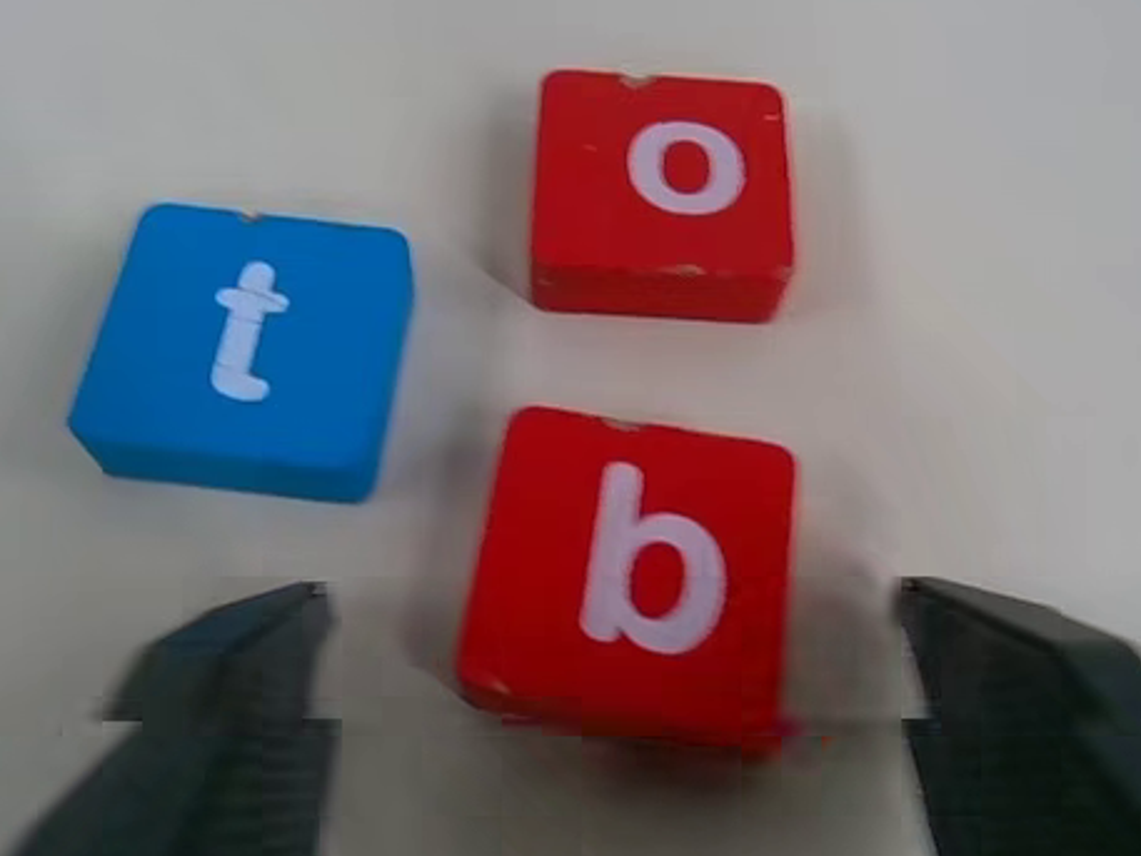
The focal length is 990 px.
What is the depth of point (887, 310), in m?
0.119
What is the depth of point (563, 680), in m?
0.090
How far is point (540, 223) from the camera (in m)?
0.111
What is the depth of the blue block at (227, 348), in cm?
10.3
